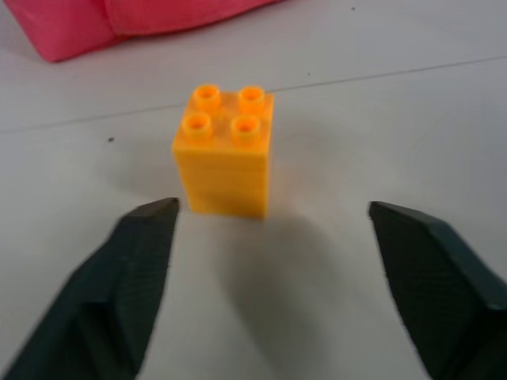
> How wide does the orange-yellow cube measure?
around 3.4 centimeters
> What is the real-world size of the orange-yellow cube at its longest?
around 5.1 centimeters
